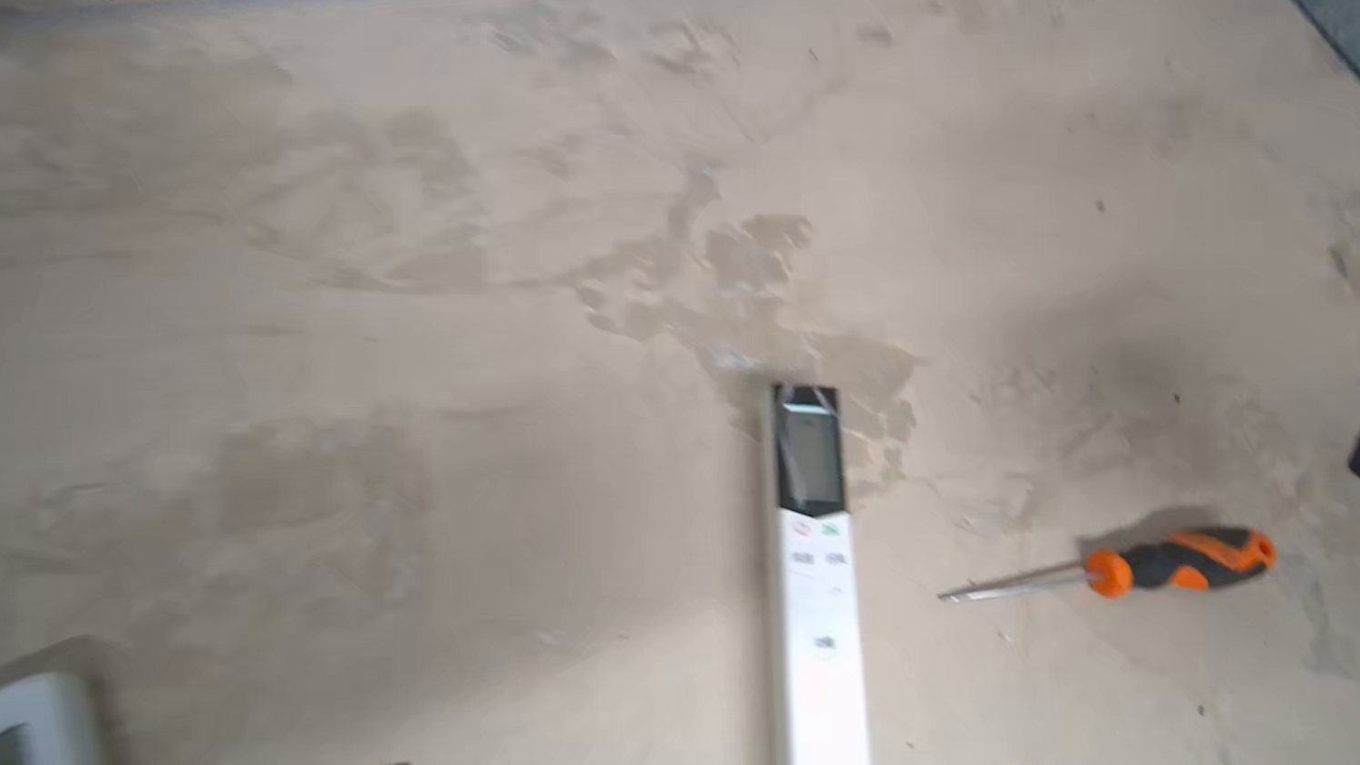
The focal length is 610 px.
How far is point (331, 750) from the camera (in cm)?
20.7
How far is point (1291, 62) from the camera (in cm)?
44.4
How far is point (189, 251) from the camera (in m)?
0.259
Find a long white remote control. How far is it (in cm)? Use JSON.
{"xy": [822, 762], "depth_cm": 20.7}
